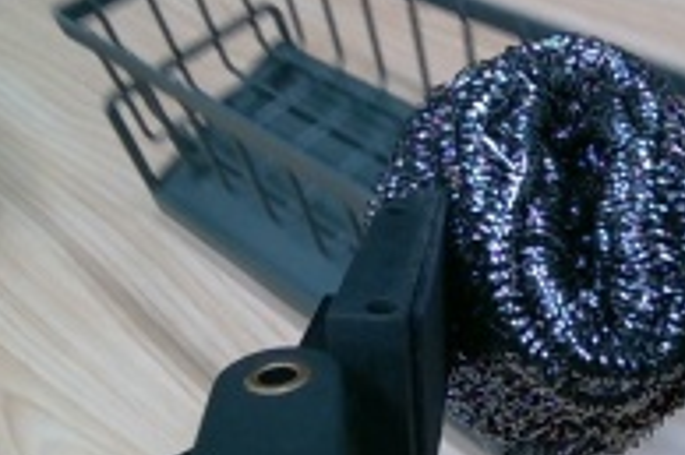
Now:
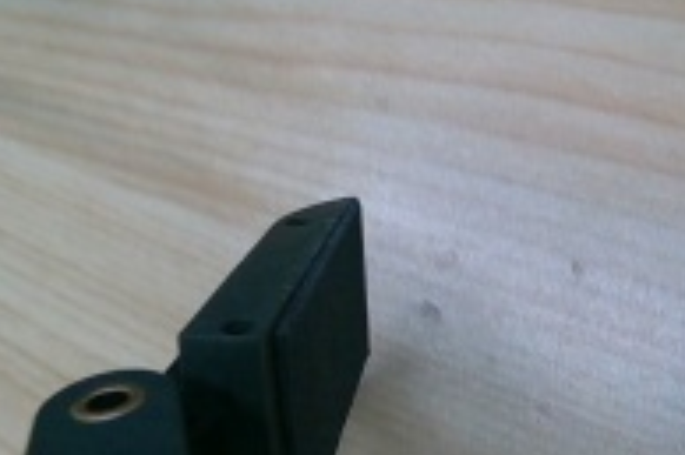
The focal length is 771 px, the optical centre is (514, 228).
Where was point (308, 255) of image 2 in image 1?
on the gripper
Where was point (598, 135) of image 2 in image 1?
out of view
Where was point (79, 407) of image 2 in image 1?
on the gripper
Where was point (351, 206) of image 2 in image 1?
on the gripper
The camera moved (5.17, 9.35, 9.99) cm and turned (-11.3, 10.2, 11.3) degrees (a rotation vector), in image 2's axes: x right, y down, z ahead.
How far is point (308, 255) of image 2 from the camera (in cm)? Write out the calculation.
Same point in image 1: it moves with the camera, so can't triangulate
Estimated depth ~ 8.2 cm
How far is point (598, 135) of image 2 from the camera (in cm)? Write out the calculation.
Same point in image 1: out of view, so can't triangulate
Estimated depth ~ 12.9 cm
